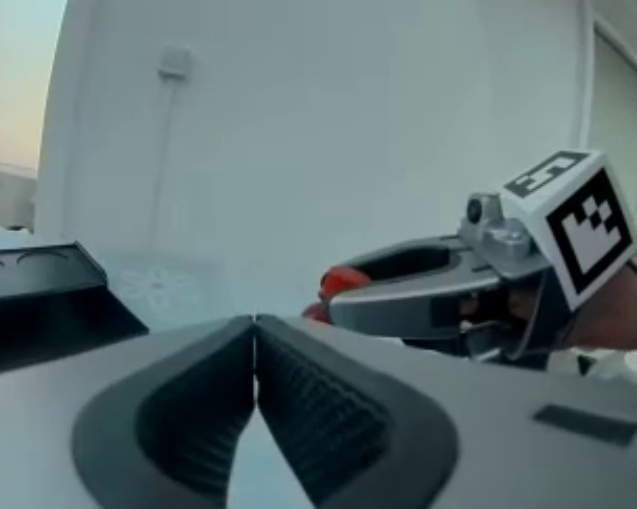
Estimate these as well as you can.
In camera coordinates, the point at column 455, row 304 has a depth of 183 mm.
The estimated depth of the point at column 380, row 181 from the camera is 1083 mm.
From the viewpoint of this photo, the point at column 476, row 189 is 1250 mm away.
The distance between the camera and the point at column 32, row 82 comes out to 814 mm.
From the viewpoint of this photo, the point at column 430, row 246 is 243 mm away.
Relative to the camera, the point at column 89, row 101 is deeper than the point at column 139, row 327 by 319 mm.
